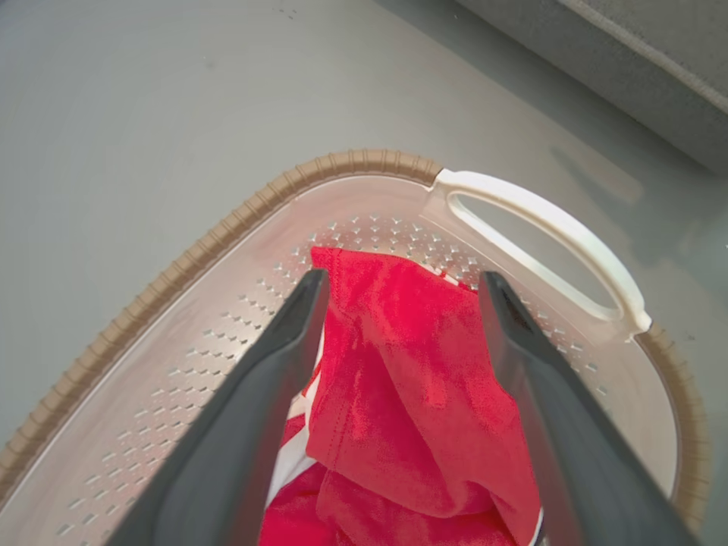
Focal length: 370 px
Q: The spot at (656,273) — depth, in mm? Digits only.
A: 288
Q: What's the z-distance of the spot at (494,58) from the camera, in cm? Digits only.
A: 35.5
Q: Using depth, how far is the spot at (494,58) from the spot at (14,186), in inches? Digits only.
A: 17.8
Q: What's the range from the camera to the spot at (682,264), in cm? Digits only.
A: 28.9
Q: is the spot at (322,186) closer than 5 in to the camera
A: No
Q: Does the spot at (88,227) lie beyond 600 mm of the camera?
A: No
